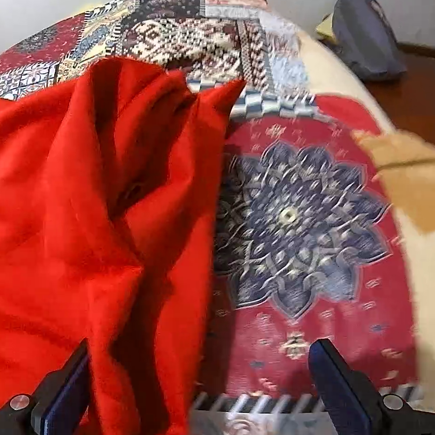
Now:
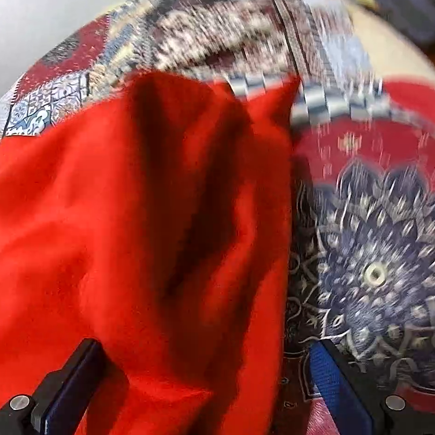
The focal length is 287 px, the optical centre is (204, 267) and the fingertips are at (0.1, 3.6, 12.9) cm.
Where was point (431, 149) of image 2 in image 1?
[342, 138]
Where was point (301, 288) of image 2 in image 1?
[229, 227]
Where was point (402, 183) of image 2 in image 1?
[312, 156]
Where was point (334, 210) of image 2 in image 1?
[258, 173]
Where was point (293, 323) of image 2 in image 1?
[222, 251]
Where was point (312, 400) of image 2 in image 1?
[240, 309]
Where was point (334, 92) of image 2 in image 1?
[271, 98]
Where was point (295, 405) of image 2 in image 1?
[226, 312]
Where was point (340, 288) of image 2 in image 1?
[260, 225]
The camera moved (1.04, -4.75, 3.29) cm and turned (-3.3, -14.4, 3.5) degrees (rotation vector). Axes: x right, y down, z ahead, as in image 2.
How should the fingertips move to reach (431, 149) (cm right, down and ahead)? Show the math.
In image 1: (342, 138)
Lens distortion: noticeable, but triangulation still works here
With the camera's turn undone = (342, 138) rotated by (3.3, 14.4, -3.5) degrees = (441, 80)
Shift in y = 80 - 149 = -69 px
Pixels from centre = 80 - 267 = -187 px
Depth = (focal length * move down - pixels from centre * move ahead) / shift = (287 * (-4.75) - (-187) * 3.29) / (-69) = (-1363.25 - (-615.23)) / (-69) = -748.02 / (-69) = 10.8 cm
Right of the camera: about 12.3 cm
Down from the camera: about -6.4 cm
Offset = (right, down, depth) - fingertips = (12.3, -6.4, 10.8) - (0.1, 3.6, 12.9) = (12.2, -10.0, -2.1) cm
Is that point where the fingertips would close? no
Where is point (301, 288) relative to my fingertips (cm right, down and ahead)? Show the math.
In image 1: (229, 227)
Lens distortion: small
With the camera's turn undone = (229, 227) rotated by (3.3, 14.4, -3.5) degrees = (302, 203)
Shift in y = 203 - 288 = -85 px
Pixels from centre = 203 - 267 = -64 px
Depth = (focal length * move down - pixels from centre * move ahead) / shift = (287 * (-4.75) - (-64) * 3.29) / (-85) = (-1363.25 - (-210.56)) / (-85) = -1152.69 / (-85) = 13.6 cm
Right of the camera: about 4.8 cm
Down from the camera: about 1.0 cm
Offset = (right, down, depth) - fingertips = (4.8, 1.0, 13.6) - (0.1, 3.6, 12.9) = (4.7, -2.6, 0.7) cm
Is that point where the fingertips would close? no
